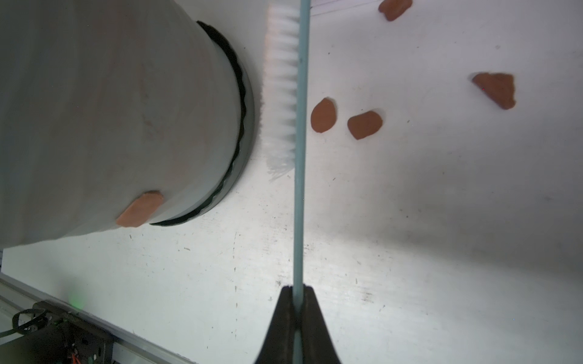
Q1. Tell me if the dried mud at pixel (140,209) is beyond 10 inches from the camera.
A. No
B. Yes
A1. A

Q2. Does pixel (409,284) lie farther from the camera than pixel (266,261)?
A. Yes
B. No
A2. B

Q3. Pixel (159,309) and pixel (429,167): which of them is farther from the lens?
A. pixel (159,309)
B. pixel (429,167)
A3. A

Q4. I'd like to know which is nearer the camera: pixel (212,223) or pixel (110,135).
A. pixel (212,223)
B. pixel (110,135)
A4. B

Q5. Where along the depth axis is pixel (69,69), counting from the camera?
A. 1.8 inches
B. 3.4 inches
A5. B

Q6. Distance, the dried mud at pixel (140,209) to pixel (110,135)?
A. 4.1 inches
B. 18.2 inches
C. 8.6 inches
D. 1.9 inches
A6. D

